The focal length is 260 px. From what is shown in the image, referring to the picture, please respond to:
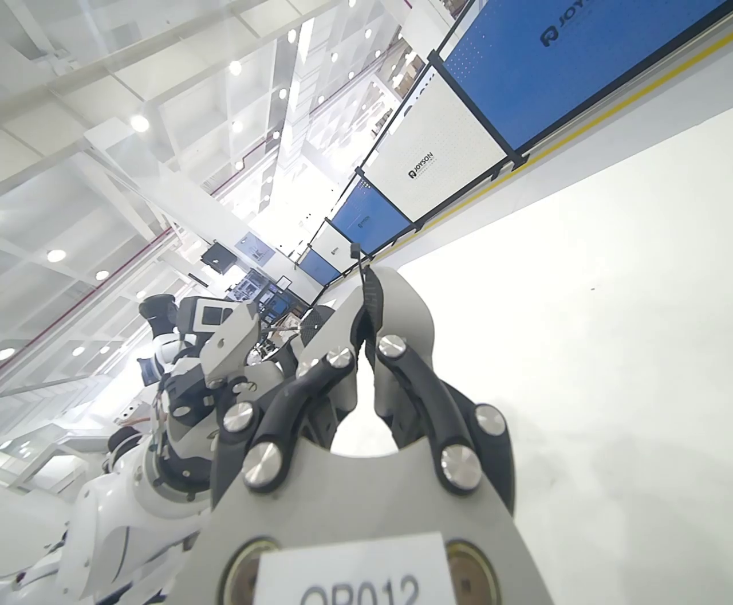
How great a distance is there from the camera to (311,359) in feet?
0.289

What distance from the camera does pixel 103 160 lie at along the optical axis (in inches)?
116.07

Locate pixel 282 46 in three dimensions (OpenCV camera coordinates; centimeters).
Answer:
(-160.0, -375.5, 402.7)

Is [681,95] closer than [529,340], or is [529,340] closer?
[529,340]

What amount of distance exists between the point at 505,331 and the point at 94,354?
267.97 inches

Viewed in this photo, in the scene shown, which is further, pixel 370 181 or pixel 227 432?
pixel 370 181

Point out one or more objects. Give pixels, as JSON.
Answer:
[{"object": "zip tie", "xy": [356, 250]}]

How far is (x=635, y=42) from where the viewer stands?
55.42 inches

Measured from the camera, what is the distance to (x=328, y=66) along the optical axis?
16.528ft

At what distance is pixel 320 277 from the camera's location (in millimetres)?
4924

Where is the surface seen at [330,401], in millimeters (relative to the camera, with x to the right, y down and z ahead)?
(-17, 38, 83)

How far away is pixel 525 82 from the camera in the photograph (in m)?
1.756

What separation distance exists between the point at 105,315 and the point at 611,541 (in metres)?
6.577

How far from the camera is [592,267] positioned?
271 millimetres

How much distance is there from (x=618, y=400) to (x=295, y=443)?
23.2 centimetres

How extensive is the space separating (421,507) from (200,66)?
467.5 cm

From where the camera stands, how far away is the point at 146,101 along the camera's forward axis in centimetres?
287.8

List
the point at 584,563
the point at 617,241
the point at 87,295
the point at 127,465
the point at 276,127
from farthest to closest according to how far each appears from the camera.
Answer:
1. the point at 276,127
2. the point at 87,295
3. the point at 617,241
4. the point at 127,465
5. the point at 584,563
